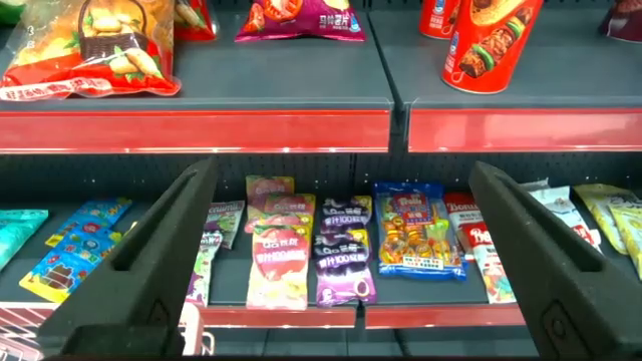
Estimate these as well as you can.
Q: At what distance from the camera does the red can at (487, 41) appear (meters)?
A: Approx. 0.295 meters.
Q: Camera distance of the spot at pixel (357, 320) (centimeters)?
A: Approx. 60.7 centimeters.
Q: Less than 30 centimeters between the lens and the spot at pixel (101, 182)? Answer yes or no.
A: No.
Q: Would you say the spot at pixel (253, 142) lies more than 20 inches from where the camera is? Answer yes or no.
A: No.
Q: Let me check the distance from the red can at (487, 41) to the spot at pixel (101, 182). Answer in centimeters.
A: Approx. 82.2 centimeters.
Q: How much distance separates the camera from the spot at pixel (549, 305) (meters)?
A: Approx. 0.088 meters.
